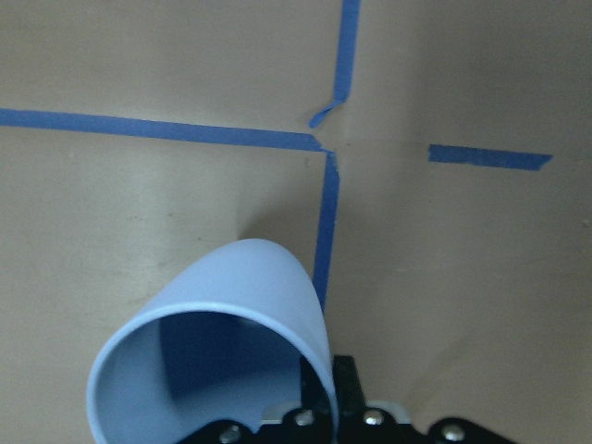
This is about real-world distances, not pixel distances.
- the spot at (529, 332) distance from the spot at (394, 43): 21 centimetres.
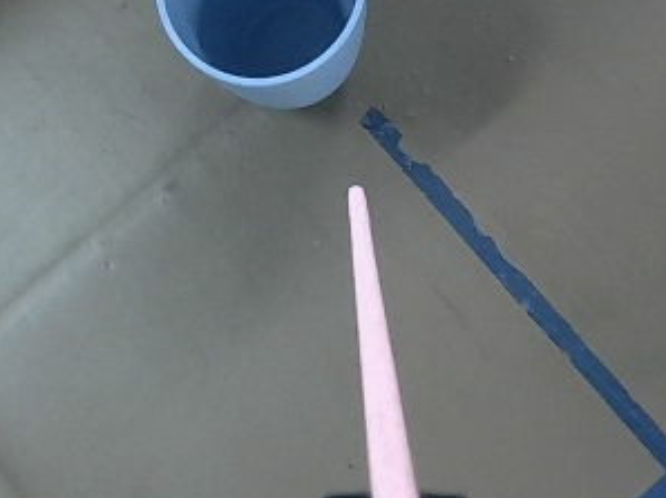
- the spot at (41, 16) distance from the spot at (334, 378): 22 centimetres.
